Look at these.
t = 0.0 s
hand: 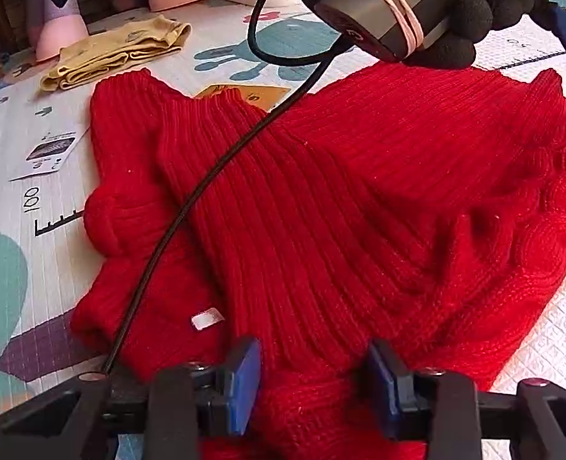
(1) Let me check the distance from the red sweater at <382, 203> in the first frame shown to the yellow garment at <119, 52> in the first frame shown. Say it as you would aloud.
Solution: Forty-six centimetres.
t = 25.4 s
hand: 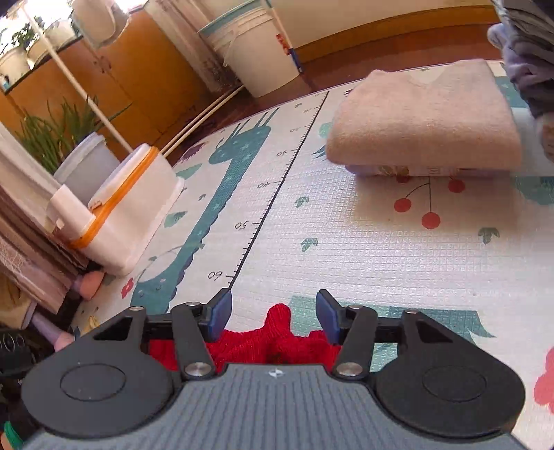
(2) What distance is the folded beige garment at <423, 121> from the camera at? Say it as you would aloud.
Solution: Twenty-three centimetres.
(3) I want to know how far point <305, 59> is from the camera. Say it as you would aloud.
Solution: One hundred sixteen centimetres.
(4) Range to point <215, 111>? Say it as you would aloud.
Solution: One hundred thirty-three centimetres.
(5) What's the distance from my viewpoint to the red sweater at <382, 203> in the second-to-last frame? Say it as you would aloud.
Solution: Twenty-two centimetres.
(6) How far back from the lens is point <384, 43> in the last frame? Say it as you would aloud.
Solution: Eighty-two centimetres.
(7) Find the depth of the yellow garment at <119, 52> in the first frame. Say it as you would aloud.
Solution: Fifty-four centimetres.
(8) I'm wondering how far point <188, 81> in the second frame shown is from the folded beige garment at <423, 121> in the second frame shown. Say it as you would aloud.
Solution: One hundred sixty-seven centimetres.
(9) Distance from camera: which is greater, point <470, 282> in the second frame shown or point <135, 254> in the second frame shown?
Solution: Point <135, 254> in the second frame shown.
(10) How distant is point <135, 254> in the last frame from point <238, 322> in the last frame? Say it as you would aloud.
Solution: Forty-five centimetres.
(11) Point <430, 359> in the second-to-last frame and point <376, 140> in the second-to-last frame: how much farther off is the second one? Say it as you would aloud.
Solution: Fourteen centimetres.
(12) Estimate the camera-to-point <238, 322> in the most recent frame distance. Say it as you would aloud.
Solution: Thirty-one centimetres.
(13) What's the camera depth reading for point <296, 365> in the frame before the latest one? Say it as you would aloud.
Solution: Fifteen centimetres.
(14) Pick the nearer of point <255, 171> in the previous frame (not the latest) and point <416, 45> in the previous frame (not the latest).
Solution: Point <416, 45> in the previous frame (not the latest).
